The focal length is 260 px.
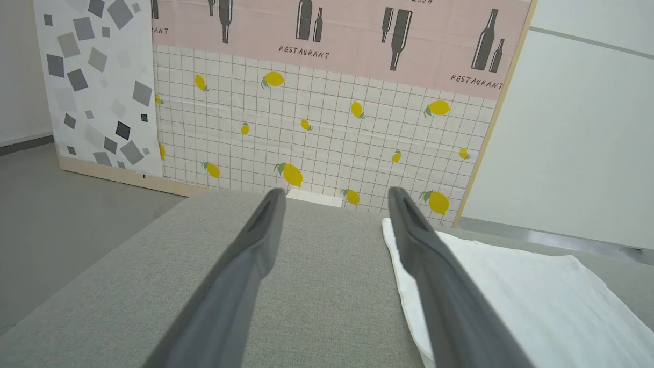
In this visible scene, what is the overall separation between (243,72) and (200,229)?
70.5cm

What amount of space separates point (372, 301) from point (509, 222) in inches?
46.54

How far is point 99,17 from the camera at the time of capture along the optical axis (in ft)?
2.987

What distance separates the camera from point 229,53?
3.011 ft

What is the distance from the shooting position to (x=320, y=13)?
0.835 m

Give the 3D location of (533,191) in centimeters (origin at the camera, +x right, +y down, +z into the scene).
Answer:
(91.1, 3.3, 113.7)

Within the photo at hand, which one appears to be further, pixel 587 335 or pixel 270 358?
pixel 587 335

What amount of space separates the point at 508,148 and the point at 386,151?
1.786 ft

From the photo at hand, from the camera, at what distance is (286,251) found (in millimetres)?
396

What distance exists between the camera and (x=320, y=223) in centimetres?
48.4

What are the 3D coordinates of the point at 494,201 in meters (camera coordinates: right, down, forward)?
(0.758, 0.079, 1.179)

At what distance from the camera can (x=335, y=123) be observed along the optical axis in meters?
0.973

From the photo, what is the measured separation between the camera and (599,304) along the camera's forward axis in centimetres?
36.9

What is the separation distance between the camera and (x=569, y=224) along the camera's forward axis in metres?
1.177

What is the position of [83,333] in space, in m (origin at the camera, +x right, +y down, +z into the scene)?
(-0.246, 0.152, 0.254)

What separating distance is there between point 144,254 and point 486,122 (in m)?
1.026

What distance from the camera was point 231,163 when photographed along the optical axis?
109.7cm

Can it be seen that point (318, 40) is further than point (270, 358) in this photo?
Yes

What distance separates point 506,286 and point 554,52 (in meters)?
1.030

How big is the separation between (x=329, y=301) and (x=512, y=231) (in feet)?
4.117

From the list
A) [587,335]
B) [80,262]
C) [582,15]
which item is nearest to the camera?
[587,335]

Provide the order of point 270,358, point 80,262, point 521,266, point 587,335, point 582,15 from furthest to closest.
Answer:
1. point 582,15
2. point 80,262
3. point 521,266
4. point 587,335
5. point 270,358

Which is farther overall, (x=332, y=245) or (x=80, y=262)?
(x=80, y=262)
